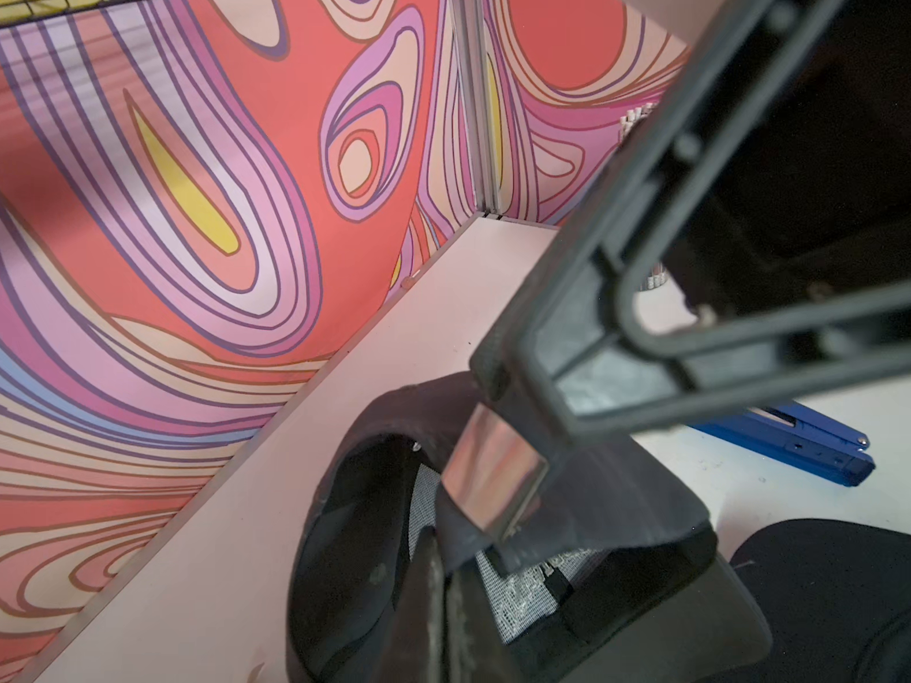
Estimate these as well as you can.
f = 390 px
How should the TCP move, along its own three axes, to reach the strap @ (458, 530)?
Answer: right 4 mm / up 16 mm / back 7 mm
